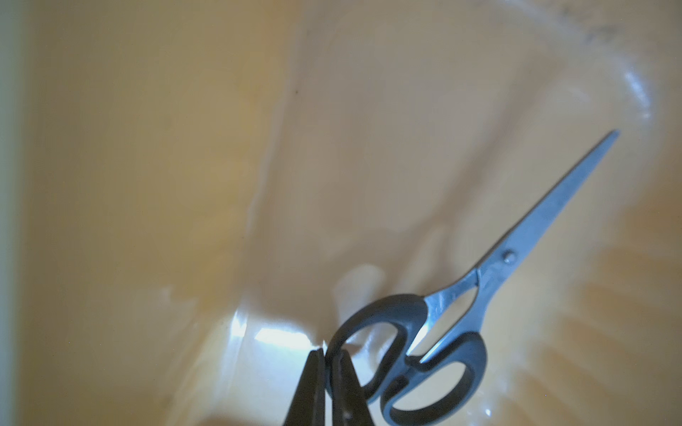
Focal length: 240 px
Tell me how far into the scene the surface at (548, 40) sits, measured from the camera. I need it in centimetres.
approx. 7.2cm
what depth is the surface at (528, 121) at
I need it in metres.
approx. 0.081m
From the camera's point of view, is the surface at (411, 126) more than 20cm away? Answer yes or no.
no
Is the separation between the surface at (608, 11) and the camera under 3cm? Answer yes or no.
no
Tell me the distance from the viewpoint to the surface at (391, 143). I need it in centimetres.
approx. 7.9cm
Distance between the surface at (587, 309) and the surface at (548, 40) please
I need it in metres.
approx. 0.098m
